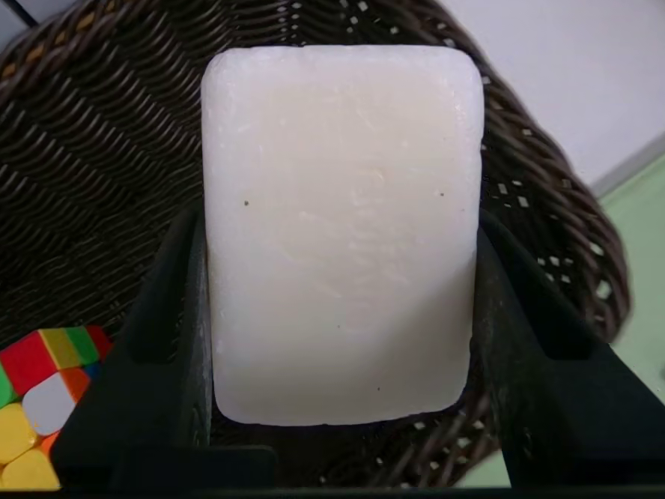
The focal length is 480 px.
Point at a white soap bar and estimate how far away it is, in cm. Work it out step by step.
Location: (343, 126)
Edge pixels: (341, 46), (348, 423)
Span in the image = √((348 − 341)² + (423 − 46)²) = 377 px
Real span ≈ 8.8 cm
Distance from the camera = focal length × real span ÷ span in the image = 480 × 8.8 ÷ 377 = 11.2 cm
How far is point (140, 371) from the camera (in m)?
0.081
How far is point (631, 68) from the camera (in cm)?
27.0
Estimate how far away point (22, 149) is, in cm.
18.8
